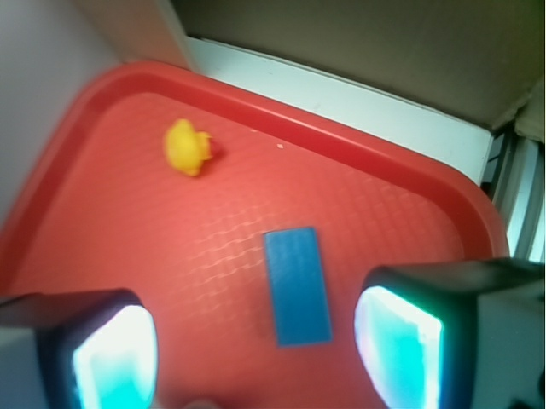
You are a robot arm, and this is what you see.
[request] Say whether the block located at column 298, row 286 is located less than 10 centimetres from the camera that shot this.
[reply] no
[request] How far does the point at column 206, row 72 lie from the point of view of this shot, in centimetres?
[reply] Depth: 20.6 centimetres.
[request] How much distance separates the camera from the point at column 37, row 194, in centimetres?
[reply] It's roughly 19.4 centimetres from the lens.
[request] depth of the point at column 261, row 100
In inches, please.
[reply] 7.0 inches or so.
